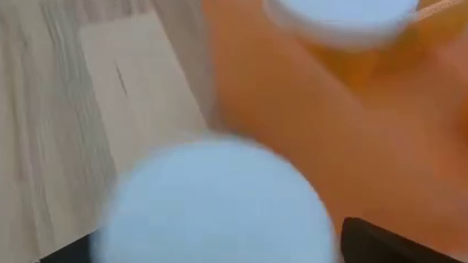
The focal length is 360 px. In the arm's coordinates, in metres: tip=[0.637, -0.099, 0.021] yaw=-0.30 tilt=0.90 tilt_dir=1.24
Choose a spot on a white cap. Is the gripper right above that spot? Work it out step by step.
White cap: at (219, 200)
Spot straight below the gripper: (238, 230)
Gap right in the picture ~ -0.009 m
Gap up in the picture ~ -0.009 m, ignoring height (the point only appears above the landing spot because of the viewpoint)
Picture right, in the arm's axes = (cos(yaw), sin(yaw)) = (cos(-0.30), sin(-0.30)) = (0.955, -0.296)
Picture up, in the arm's axes = (-sin(yaw), cos(yaw)) = (0.296, 0.955)
Move = gap right * picture right + gap up * picture up = -0.009 * (0.955, -0.296) + (-0.009) * (0.296, 0.955) = (-0.011, -0.006) m
Goal = tip + move = (0.637, -0.099) + (-0.011, -0.006) = (0.626, -0.105) m
Length of the move = sqrt((-0.011)**2 + (-0.006)**2) = 0.013 m
Lined up (within 0.02 m)? 0.013 < 0.02, so yes
